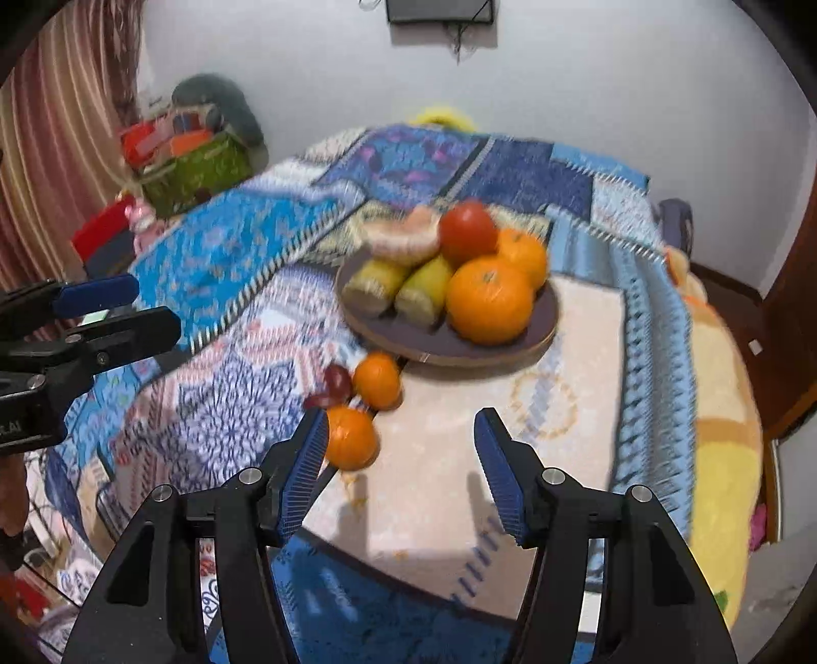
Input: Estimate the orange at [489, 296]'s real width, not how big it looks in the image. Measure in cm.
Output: Approx. 6.1 centimetres
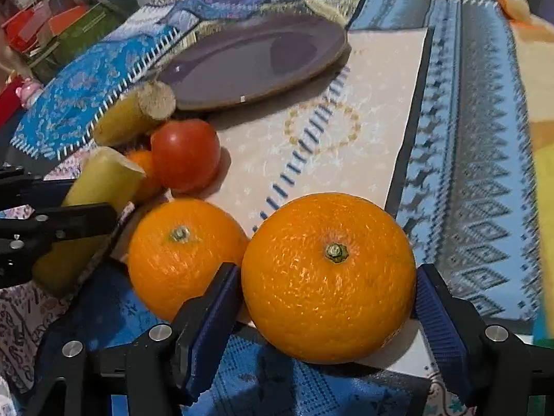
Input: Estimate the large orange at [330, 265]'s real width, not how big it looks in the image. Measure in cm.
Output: Approx. 6.0 centimetres
